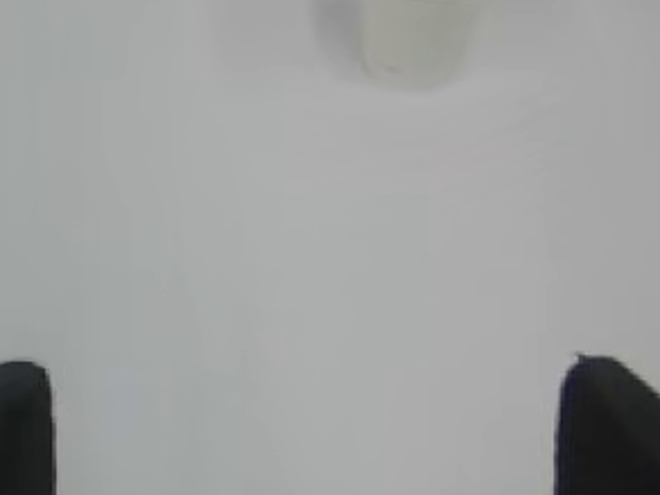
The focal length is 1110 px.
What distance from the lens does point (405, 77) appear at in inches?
20.79

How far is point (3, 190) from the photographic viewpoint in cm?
50.5

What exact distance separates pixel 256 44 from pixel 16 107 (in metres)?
0.12

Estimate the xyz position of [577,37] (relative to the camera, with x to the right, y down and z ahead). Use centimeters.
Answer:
(12.3, -10.5, 55.3)

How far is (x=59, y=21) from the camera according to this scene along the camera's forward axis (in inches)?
22.07

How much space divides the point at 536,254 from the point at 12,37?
283 mm

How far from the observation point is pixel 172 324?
18.40 inches

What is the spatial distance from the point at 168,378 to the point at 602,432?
1.182ft

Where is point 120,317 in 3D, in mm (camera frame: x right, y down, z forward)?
(-88, 29, 469)

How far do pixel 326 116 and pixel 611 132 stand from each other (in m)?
0.13

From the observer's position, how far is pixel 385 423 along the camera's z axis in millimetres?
445

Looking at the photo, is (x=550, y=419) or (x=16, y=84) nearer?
(x=550, y=419)

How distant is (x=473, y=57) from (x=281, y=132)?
105 mm

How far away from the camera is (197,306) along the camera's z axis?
473 millimetres

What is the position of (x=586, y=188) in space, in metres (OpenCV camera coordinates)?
(0.115, -0.027, 0.504)

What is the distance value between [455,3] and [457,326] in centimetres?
13.9

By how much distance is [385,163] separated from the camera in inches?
20.12

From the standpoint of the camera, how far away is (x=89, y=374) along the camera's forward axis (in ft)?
1.50

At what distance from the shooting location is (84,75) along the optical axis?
0.54m
